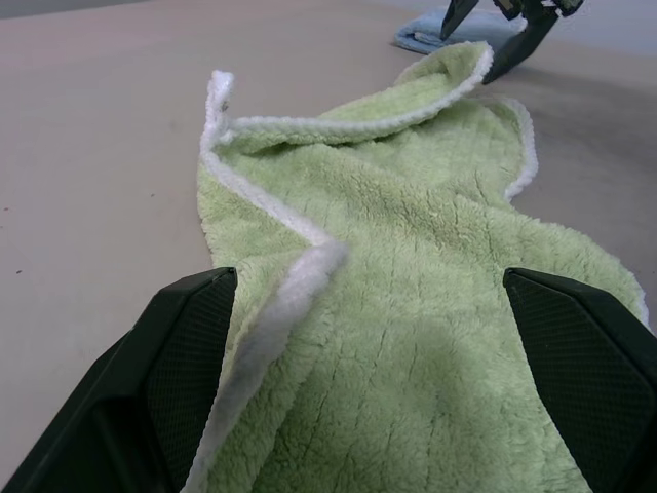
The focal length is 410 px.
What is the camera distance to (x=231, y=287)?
0.318 ft

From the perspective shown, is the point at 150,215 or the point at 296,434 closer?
the point at 296,434

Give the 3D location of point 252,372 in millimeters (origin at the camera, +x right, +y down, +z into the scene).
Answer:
(-20, 32, 107)

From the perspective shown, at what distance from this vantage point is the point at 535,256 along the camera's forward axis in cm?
16.3

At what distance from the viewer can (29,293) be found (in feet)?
0.505

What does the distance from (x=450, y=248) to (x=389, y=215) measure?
3.1 cm

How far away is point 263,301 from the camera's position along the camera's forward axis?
12.7cm

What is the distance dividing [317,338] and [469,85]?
19.4cm

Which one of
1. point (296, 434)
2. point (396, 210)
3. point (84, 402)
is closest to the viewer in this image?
point (84, 402)

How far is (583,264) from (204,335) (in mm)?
146

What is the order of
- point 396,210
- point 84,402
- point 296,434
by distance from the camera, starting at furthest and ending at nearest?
point 396,210, point 296,434, point 84,402

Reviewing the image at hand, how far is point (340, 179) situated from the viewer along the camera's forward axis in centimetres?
19.7

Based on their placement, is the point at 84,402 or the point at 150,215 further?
the point at 150,215

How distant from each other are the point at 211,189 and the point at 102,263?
0.184ft

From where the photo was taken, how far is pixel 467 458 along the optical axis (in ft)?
0.363

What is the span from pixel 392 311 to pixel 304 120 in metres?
0.118

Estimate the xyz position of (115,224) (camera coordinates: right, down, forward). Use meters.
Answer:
(-0.099, -0.012, 0.187)

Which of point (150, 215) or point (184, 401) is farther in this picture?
point (150, 215)

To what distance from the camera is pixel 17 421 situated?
0.118m

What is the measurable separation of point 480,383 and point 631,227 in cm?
16.2

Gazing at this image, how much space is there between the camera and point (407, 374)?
5.00 inches

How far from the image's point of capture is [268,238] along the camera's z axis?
0.170m

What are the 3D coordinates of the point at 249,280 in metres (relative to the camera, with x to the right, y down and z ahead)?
(-0.027, 0.011, 0.139)
